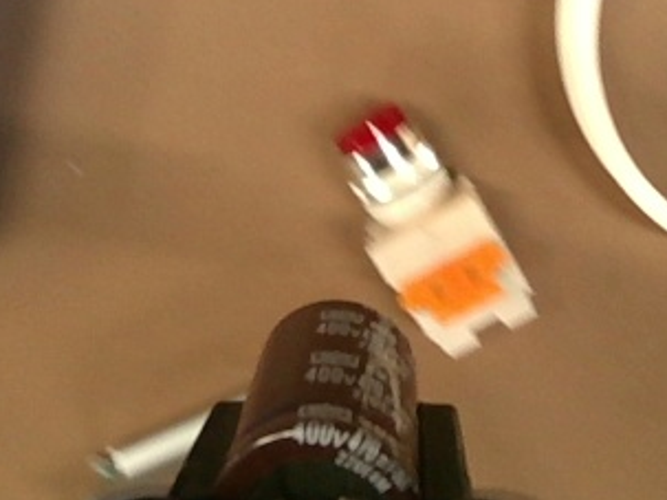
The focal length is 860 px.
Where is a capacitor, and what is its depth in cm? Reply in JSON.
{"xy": [318, 494], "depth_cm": 11.8}
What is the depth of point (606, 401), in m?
0.305
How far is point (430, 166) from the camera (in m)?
0.258
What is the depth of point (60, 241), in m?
0.289
